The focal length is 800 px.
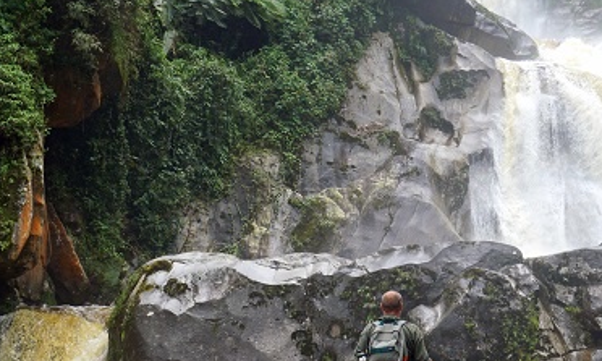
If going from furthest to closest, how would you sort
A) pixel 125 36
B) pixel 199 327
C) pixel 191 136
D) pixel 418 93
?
1. pixel 418 93
2. pixel 191 136
3. pixel 125 36
4. pixel 199 327

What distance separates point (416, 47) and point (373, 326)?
1844 cm

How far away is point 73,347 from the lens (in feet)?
41.6

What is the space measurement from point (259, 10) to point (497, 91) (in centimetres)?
742

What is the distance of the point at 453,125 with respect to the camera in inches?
885

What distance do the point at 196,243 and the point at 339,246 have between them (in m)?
3.13

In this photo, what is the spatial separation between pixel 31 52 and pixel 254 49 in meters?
8.47

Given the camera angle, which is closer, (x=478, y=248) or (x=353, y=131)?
(x=478, y=248)

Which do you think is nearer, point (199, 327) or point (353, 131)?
point (199, 327)

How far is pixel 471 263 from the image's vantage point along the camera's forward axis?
42.0 ft

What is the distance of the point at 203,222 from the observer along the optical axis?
1747 centimetres

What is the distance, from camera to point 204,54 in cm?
1863

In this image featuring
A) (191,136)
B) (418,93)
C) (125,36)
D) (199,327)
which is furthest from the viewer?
(418,93)

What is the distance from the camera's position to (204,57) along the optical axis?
18.5 meters

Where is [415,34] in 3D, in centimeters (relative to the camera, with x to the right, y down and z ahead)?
(344, -441, 2388)

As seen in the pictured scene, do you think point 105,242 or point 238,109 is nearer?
point 105,242

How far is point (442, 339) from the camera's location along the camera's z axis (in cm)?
1219

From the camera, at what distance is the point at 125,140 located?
16.1m

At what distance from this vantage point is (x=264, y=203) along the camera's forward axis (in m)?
18.2

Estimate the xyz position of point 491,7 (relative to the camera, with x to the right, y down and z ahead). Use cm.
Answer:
(831, -761, 3418)

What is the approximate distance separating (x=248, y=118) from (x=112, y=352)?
782 cm

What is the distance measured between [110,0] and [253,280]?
537 cm

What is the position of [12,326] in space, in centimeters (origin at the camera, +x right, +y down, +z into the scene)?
(-419, 214, 1261)
